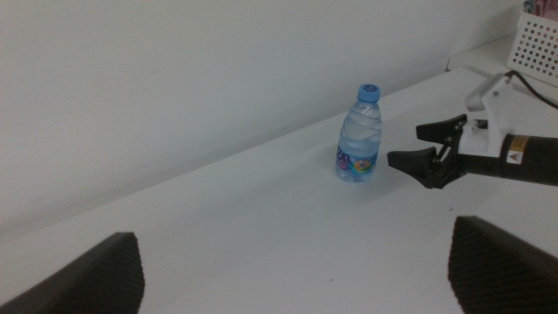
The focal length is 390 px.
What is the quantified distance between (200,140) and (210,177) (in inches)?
4.09

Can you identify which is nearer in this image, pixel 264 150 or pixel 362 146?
pixel 362 146

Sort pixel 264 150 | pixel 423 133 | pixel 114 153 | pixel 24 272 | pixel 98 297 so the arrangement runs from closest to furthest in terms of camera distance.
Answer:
pixel 98 297 < pixel 24 272 < pixel 423 133 < pixel 114 153 < pixel 264 150

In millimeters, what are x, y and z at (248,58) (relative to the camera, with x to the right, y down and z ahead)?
(-60, -178, 695)

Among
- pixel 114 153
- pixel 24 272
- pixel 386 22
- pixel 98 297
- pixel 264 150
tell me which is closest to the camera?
pixel 98 297

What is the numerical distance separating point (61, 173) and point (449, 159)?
1.836 ft

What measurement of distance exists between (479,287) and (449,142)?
46.3 centimetres

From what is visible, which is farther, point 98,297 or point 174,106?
point 174,106

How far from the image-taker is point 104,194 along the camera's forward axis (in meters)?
0.671

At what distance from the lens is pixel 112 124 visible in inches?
24.22

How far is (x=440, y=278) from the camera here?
50.7cm

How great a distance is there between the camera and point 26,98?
51.8 centimetres

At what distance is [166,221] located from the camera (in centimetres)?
58.1

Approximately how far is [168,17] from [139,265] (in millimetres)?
535

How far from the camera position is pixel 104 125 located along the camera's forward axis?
0.607 meters

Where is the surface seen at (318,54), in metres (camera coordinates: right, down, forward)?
(0.070, -0.207, 0.777)

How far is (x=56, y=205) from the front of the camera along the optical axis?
0.628m

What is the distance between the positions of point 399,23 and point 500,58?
318mm

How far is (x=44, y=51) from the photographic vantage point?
50.2cm

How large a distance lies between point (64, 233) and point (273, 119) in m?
0.422

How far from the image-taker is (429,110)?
0.810 metres

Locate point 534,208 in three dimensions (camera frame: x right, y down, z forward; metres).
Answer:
(0.382, 0.075, 0.603)

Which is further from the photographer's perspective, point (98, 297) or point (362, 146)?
point (362, 146)
